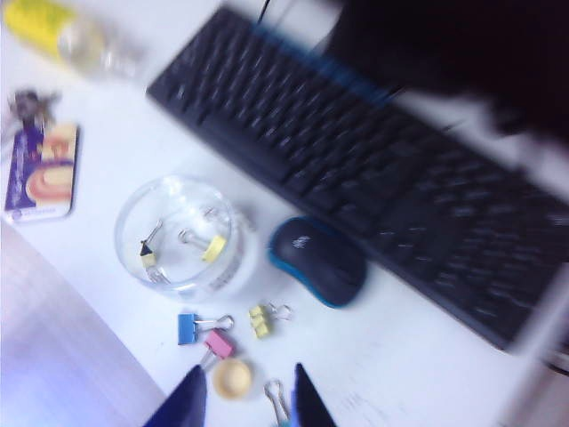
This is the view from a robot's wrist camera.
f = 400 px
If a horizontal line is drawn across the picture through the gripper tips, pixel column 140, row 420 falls below it.
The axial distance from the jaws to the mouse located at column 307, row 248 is 21.8 cm.
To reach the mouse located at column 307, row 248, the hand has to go right.
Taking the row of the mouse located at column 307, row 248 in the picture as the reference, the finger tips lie below it.
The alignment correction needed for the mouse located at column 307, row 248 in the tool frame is 1.9 cm to the right and 12.7 cm down.
